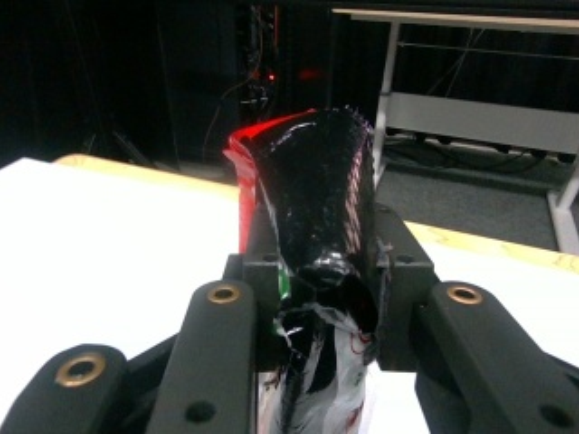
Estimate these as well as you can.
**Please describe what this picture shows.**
A dark robotic gripper holds a shiny, crumpled, mostly black and red plastic package above a white surface, with a dark room behind it.

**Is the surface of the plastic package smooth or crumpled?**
It is crumpled.

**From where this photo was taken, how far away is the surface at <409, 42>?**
roughly 1.61 metres

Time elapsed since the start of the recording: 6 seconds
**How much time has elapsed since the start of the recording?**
6 seconds

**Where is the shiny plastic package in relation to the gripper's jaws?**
The package is between the gripper's jaws.

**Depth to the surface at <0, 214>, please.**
roughly 0.45 metres

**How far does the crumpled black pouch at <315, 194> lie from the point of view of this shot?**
roughly 0.09 metres

